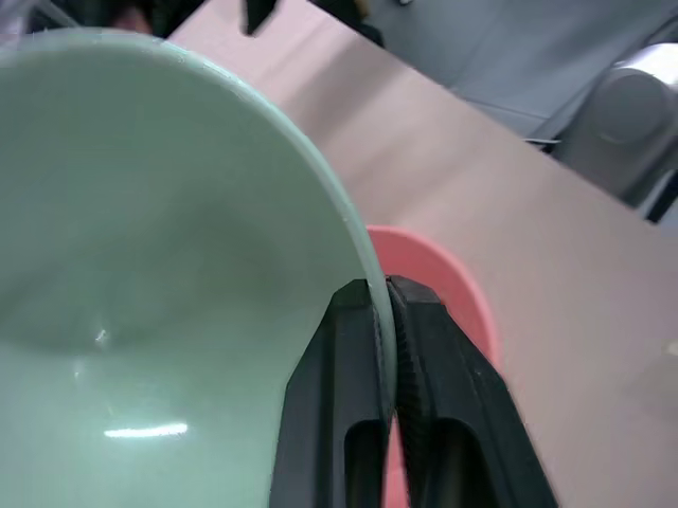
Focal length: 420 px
From the camera, point (316,68) is more distant than point (259,106) by 11 inches.
The photo places point (344,203) at a depth of 3 inches.
The depth at point (144,295) is 5 inches.
The photo places point (186,383) at a depth of 5 inches.
